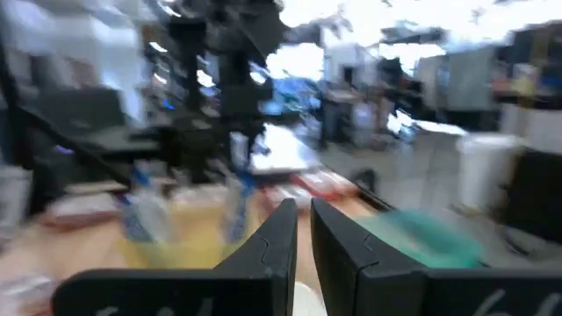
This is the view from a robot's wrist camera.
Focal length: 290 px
1. depth of point (359,76)
a. 8.27 m
b. 4.42 m
b
2. depth of point (554,199)
a. 0.49 m
b. 3.62 m
c. 0.96 m
d. 1.86 m
d
3. depth of point (500,139)
a. 4.76 m
b. 9.21 m
c. 17.82 m
d. 2.46 m
d
4. depth of point (101,246)
a. 0.97 m
b. 0.50 m
b
